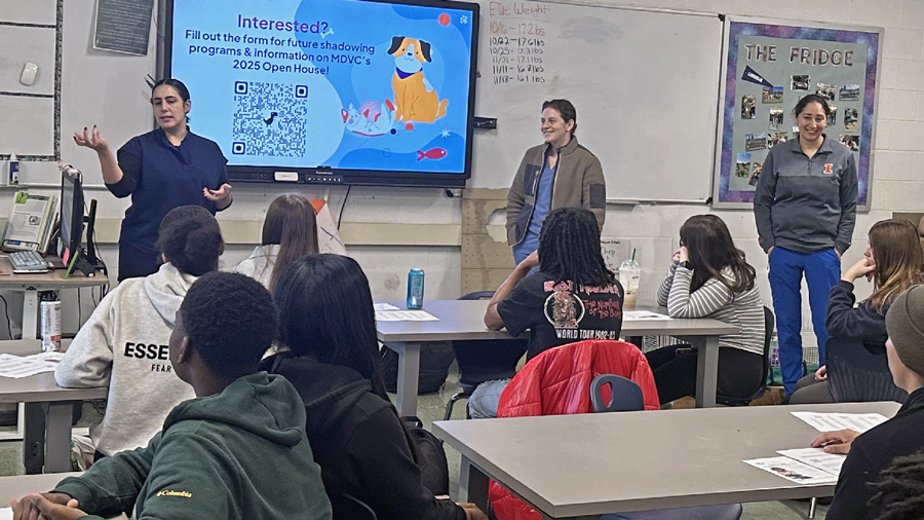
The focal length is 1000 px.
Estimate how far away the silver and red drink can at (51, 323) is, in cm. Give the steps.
Opposite edges: (50, 301), (50, 352)
True span ≈ 15.5 cm
Span in pixels = 352 − 301 = 51 px
Distance from the camera = focal length × true span ÷ span in pixels = 1000 × 15.5 ÷ 51 = 303.9 cm
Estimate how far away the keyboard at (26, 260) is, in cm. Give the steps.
Opposite edges: (10, 264), (48, 263)
True span ≈ 16.9 cm
Span in pixels = √((48 − 10)² + (264 − 263)²) = 38 px
Distance from the camera = focal length × true span ÷ span in pixels = 1000 × 16.9 ÷ 38 = 444.7 cm
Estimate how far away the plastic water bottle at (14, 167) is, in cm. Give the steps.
Opposite edges: (13, 153), (13, 185)
True span ≈ 16.4 cm
Span in pixels = 185 − 153 = 32 px
Distance from the camera = focal length × true span ÷ span in pixels = 1000 × 16.4 ÷ 32 = 512.5 cm
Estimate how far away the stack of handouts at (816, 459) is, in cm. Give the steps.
Opposite edges: (743, 462), (887, 418)
True span ≈ 32.6 cm
Span in pixels = √((887 − 743)² + (462 − 418)²) = 151 px
Distance from the camera = focal length × true span ÷ span in pixels = 1000 × 32.6 ÷ 151 = 215.9 cm
